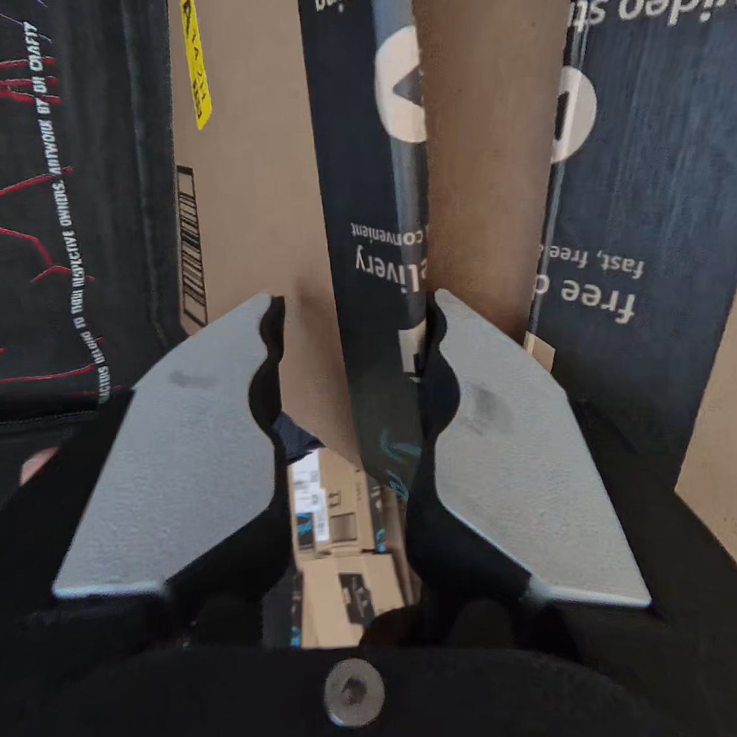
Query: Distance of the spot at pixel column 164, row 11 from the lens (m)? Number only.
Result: 0.21
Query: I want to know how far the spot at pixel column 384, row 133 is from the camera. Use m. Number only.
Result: 0.09
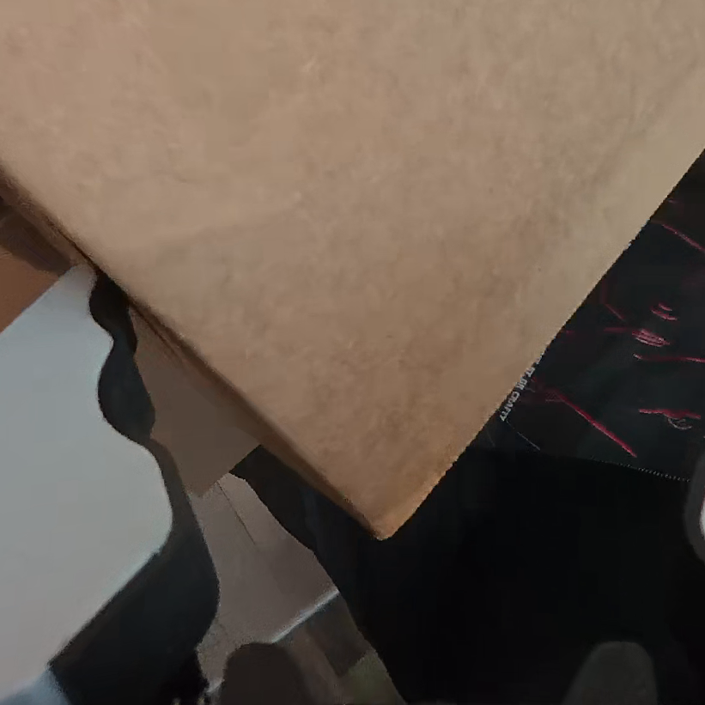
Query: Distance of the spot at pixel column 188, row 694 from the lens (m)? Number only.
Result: 0.26
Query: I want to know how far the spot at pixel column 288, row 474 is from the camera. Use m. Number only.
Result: 0.41
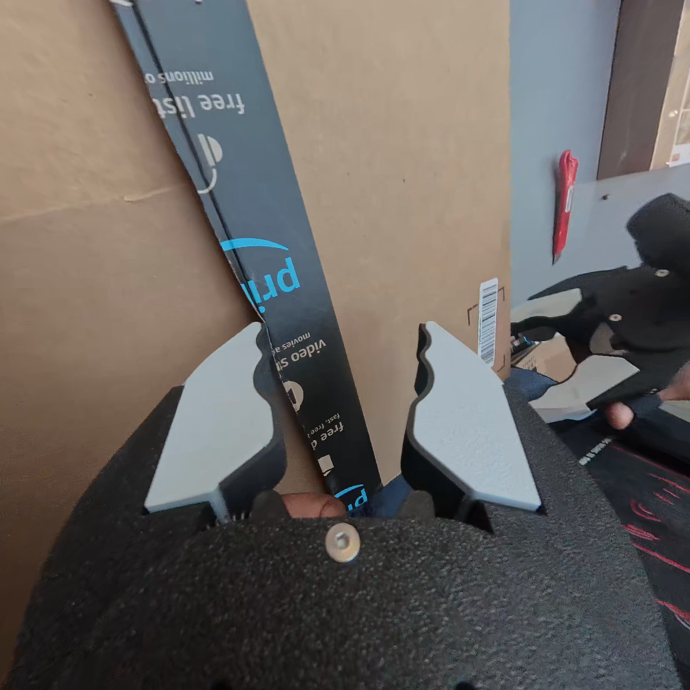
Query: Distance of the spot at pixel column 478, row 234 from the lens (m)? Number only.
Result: 0.22
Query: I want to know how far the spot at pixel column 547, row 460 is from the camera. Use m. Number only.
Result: 0.07
